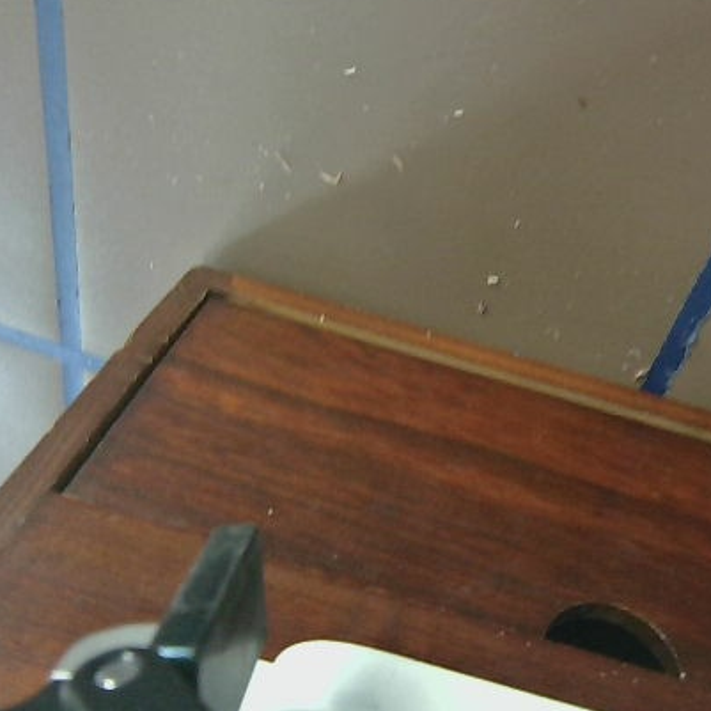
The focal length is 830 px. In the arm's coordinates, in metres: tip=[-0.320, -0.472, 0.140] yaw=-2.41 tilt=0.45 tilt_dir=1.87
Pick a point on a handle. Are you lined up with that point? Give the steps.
Handle: at (454, 703)
Spot straight below the gripper: (577, 197)
Gap right in the image ≈ -0.008 m
Gap up in the image ≈ -0.041 m
Image right, in the arm's axes = (cos(yaw), sin(yaw)) = (cos(-2.41), sin(-2.41)) = (-0.744, -0.668)
Image up, in the arm's axes = (-sin(yaw), cos(yaw)) = (0.668, -0.744)
Move = gap right × image right + gap up × image up = -0.008 × (-0.744, -0.668) + (-0.041) × (0.668, -0.744) = (-0.021, 0.036) m
New position = tip + move = (-0.320, -0.472) + (-0.021, 0.036) = (-0.341, -0.436) m
Length of the move = √((-0.021)² + 0.036²) = 0.042 m
Lined up (within 0.02 m)? 0.042 ≥ 0.02, so no
